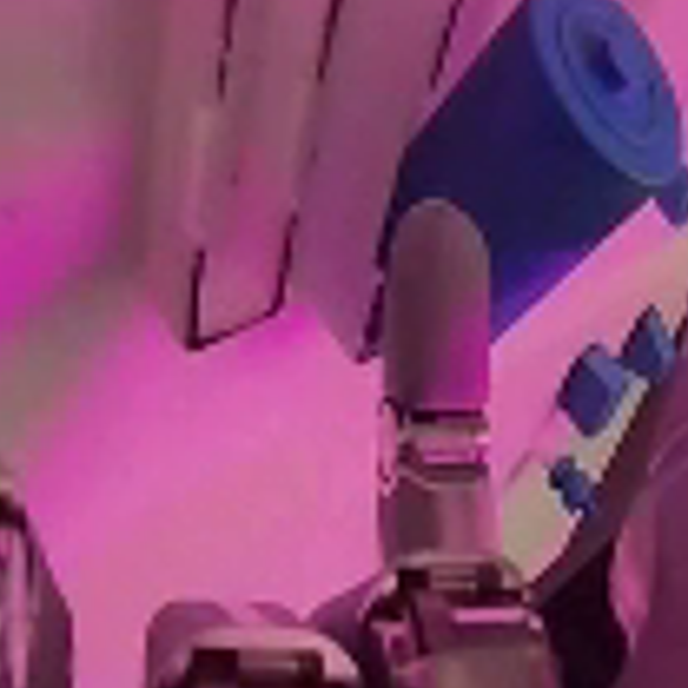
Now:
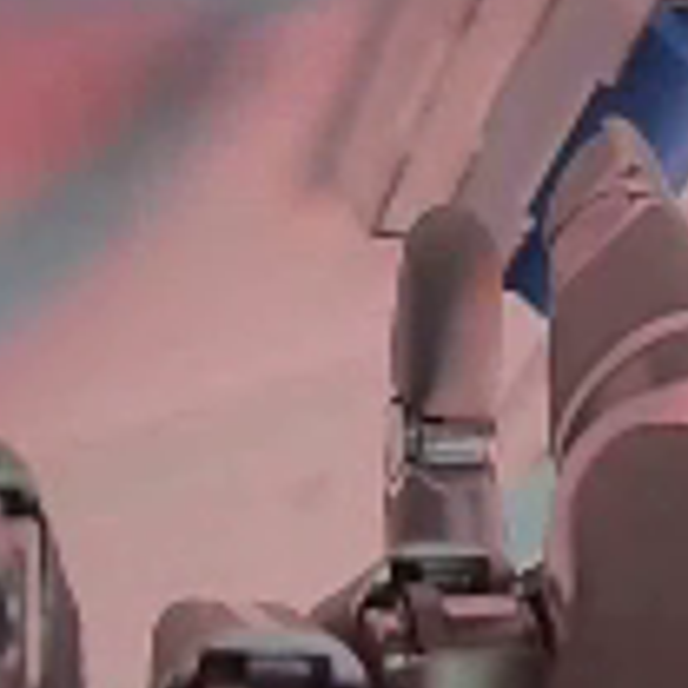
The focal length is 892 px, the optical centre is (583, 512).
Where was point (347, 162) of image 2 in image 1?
[153, 274]
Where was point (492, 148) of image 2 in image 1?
[315, 206]
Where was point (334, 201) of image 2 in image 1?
[147, 322]
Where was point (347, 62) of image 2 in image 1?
[114, 168]
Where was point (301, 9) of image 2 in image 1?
[32, 133]
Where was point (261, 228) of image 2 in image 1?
[74, 373]
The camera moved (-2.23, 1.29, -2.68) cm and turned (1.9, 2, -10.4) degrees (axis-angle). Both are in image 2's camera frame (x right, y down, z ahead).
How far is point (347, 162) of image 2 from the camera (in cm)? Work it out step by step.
In image 1: (153, 274)
Lens distortion: too large to triangulate
Estimated depth ≈ 15.2 cm
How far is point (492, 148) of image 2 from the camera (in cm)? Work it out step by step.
In image 1: (315, 206)
Lens distortion: too large to triangulate
Estimated depth ≈ 15.7 cm
